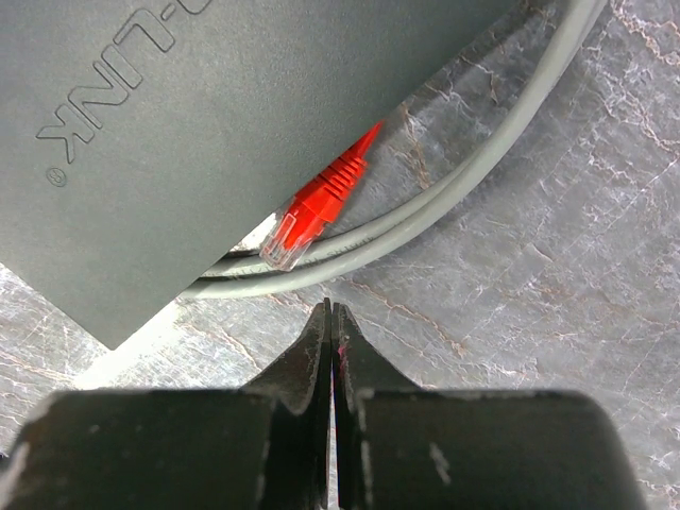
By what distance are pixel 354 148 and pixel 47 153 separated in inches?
3.28

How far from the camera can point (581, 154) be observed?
0.136m

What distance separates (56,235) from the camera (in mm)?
119

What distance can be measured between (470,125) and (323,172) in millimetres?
50

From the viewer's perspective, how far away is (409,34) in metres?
0.094

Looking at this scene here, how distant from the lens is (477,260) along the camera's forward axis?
0.506ft

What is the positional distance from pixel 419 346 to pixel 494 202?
67mm

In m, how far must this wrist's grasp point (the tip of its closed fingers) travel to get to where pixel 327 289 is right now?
0.015

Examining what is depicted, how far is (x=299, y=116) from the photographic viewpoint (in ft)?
0.335

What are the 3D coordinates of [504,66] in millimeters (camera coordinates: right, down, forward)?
(50, -57, 125)

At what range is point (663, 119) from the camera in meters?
0.131

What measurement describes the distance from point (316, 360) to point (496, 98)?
9.7cm

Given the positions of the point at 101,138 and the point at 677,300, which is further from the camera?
the point at 677,300

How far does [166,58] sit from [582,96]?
121mm

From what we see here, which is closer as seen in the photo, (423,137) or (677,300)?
(423,137)

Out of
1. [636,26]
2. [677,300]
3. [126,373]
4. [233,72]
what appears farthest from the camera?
[126,373]

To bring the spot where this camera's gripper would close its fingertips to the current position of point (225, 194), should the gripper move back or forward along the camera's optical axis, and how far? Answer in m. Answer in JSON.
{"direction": "back", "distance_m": 0.037}

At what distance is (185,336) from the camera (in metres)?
0.172

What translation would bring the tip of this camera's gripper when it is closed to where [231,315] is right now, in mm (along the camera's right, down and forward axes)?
(-41, 3, 18)

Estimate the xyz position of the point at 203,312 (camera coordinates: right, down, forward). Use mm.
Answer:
(-54, 23, 167)

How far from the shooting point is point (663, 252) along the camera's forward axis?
0.152 metres

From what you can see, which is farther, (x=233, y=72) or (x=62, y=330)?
(x=62, y=330)

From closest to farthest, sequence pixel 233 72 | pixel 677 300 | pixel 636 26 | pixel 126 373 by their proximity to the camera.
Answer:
pixel 233 72 → pixel 636 26 → pixel 677 300 → pixel 126 373

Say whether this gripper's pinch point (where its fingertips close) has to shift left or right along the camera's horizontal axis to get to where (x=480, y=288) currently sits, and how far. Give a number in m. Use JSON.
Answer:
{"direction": "right", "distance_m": 0.057}

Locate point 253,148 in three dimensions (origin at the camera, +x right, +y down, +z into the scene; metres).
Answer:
(-0.022, -0.028, 0.106)

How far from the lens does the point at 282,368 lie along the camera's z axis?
9.1 centimetres

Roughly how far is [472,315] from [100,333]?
0.444ft
